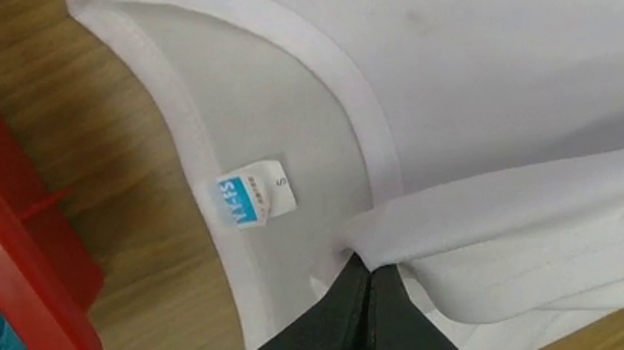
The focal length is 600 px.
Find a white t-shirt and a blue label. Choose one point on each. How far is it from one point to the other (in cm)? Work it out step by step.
White t-shirt: at (550, 61), depth: about 25.8 cm
Blue label: at (235, 194), depth: about 24.9 cm
Gap across the image: about 14.6 cm
Depth gap = 25.8 - 24.9 = 0.9 cm
Straight-line distance = sqrt(gap across the image^2 + depth gap^2) = sqrt(14.6^2 + 0.9^2) = 14.6 cm
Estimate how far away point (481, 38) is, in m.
0.25
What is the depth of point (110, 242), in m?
0.24
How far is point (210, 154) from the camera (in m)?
0.24
